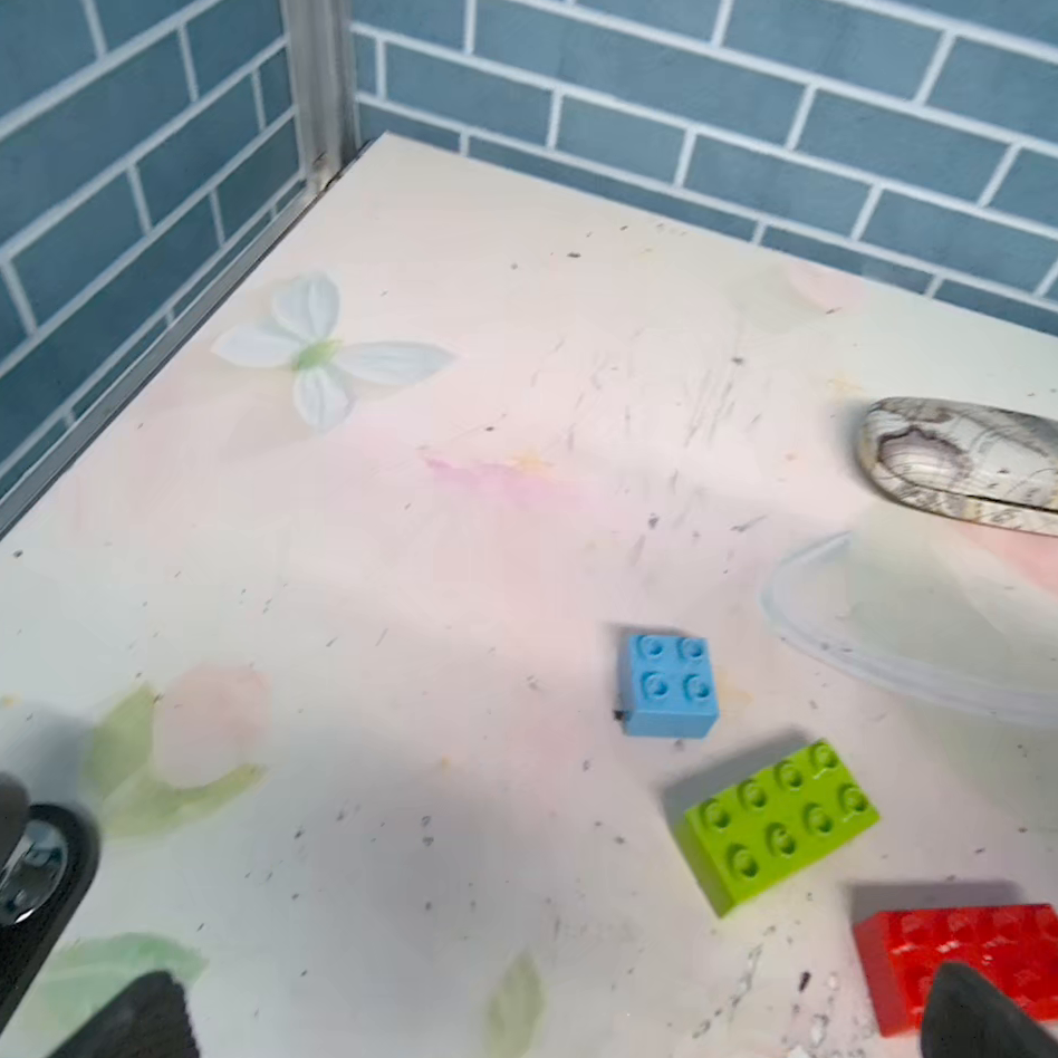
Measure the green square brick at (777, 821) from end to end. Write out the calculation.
True size: about 6.6 cm
Edges: (694, 868), (854, 778)
Size in pixels = sqrt((854 - 694)^2 + (868 - 778)^2) = 184 px
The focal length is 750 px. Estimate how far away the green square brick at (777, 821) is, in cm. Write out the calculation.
Distance = focal length * true size / size in pixels = 750 * 6.6 / 184 = 26.9 cm
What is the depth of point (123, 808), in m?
0.249
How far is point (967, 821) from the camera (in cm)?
28.6
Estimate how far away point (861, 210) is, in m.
0.499
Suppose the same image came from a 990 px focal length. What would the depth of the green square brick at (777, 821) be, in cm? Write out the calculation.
Distance = focal length * true size / size in pixels = 990 * 6.6 / 184 = 35.5 cm
